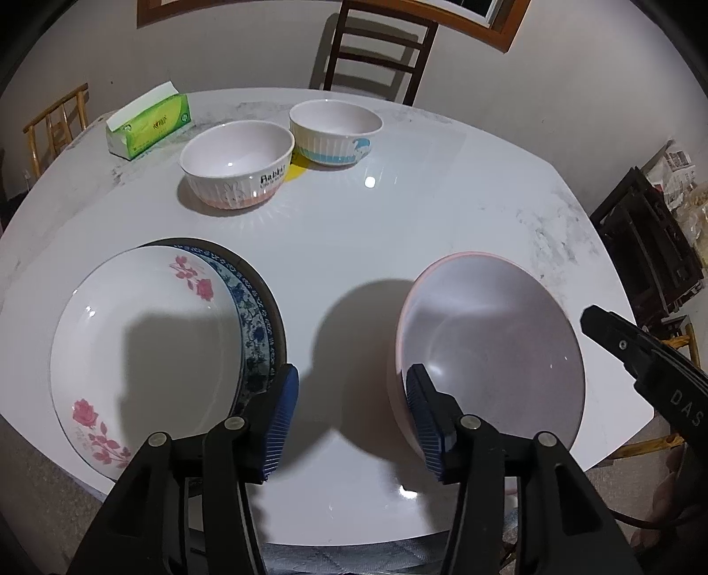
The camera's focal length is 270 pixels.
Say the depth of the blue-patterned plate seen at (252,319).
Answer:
18 cm
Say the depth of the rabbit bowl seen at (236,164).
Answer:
26 cm
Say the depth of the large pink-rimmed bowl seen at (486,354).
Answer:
20 cm
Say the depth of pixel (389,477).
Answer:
16 cm
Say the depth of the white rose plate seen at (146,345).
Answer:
16 cm
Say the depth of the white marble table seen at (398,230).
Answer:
28 cm
